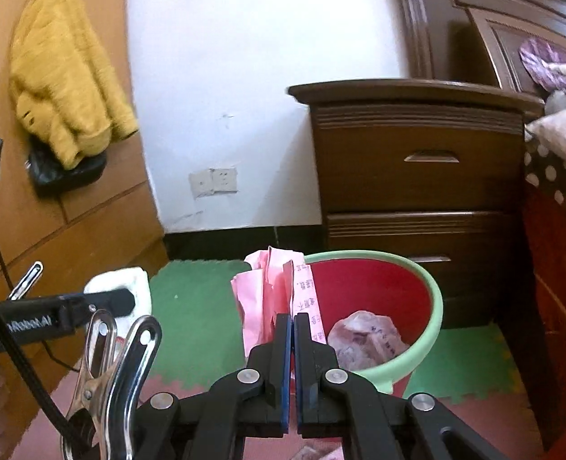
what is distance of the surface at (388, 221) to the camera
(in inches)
18.3 in

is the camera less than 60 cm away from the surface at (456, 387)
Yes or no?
Yes

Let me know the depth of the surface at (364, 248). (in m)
0.496 m

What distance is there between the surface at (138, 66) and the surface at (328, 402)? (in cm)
111.8 cm

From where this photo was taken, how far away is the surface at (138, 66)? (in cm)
79.4 cm

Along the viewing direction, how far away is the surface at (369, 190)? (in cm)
45.2 cm

